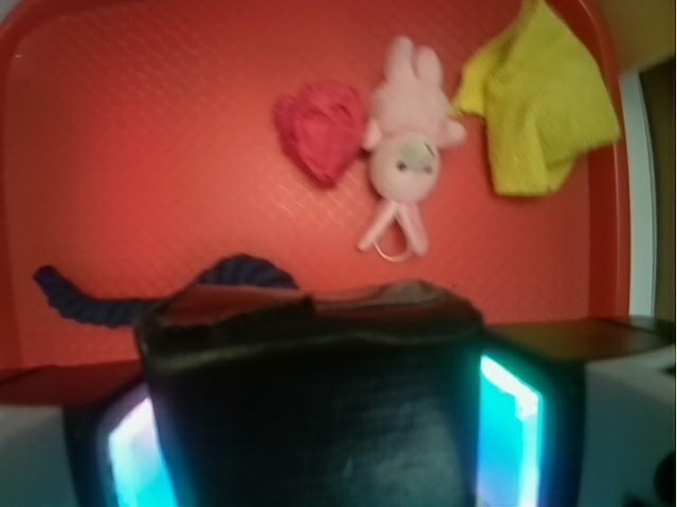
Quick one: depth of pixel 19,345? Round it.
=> 21 cm, roughly.
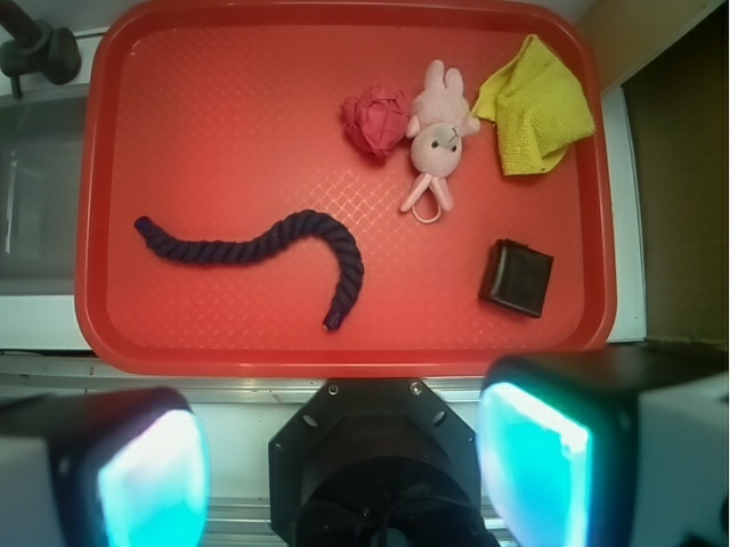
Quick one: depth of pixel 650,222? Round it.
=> 29 cm, roughly.
